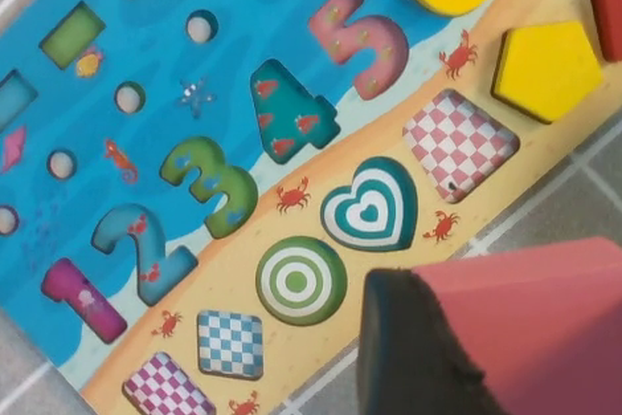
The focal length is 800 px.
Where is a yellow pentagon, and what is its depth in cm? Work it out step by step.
Position in the image: (548, 69)
Edge pixels: (539, 25), (552, 121)
Apparent size = sqrt((552 - 539)^2 + (121 - 25)^2) = 97 px
True size: about 3.4 cm
Distance = focal length * true size / apparent size = 800 * 3.4 / 97 = 28.0 cm
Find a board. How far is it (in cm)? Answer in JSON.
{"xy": [322, 49], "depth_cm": 29.7}
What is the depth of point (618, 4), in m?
0.278
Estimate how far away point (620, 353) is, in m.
0.114
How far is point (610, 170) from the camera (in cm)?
29.2
